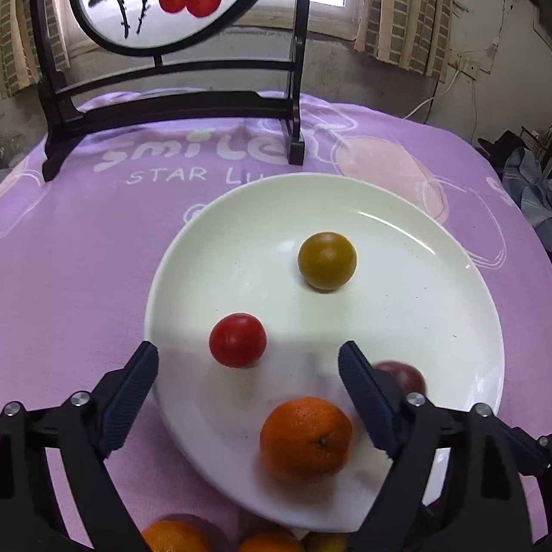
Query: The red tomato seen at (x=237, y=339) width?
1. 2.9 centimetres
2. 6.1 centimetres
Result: 1. 2.9 centimetres
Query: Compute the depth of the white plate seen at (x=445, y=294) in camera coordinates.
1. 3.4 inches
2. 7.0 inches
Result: 2. 7.0 inches
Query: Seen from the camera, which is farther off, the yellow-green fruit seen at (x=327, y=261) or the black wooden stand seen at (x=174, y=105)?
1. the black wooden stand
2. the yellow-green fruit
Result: 1. the black wooden stand
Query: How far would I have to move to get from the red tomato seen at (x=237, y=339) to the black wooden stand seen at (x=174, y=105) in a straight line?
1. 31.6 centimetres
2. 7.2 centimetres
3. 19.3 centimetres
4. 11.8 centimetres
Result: 1. 31.6 centimetres
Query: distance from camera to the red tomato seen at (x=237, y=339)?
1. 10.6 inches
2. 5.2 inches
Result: 2. 5.2 inches
